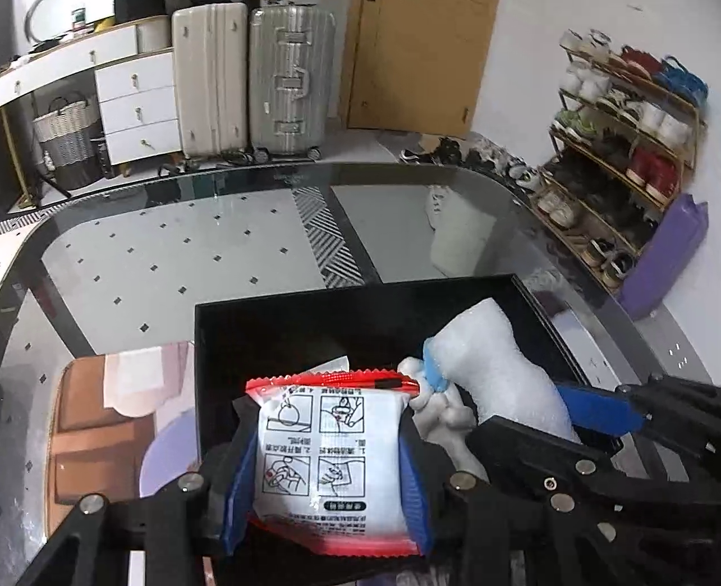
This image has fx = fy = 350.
how far away is the spot at (340,343) from the camera in this shot
Reply in plain English.
16.8 cm from the camera.
Which object, the spot at (170,91) or the spot at (56,490), has more distance to the camera? Reply in plain English.
The spot at (170,91) is more distant.
From this vantage point, how far off is the spot at (552,288)? Reply in plain English.
About 32.7 cm from the camera.
